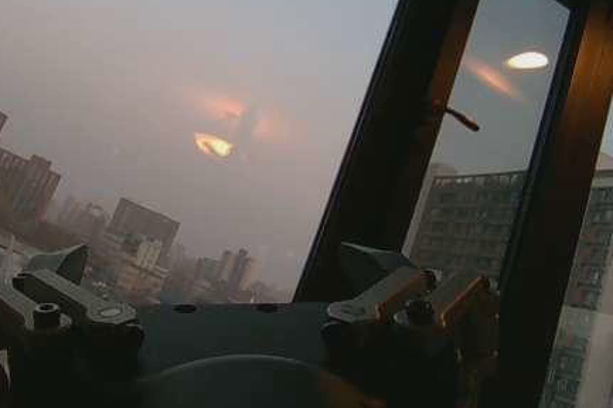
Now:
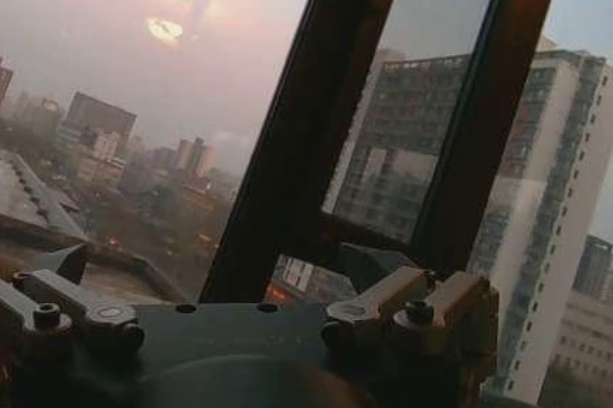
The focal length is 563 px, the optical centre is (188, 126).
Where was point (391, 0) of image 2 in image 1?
[435, 136]
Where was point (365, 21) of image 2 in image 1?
[411, 154]
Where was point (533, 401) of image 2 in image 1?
out of view
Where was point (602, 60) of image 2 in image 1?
out of view
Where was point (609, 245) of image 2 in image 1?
out of view
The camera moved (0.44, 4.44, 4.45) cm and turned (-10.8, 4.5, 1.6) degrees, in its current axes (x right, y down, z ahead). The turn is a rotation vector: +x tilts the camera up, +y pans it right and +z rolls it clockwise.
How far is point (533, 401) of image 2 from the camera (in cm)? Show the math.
In image 1: out of view, so can't triangulate
Depth ~ 167.9 cm
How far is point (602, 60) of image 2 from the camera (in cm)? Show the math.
In image 1: out of view, so can't triangulate
Depth ~ 173.0 cm
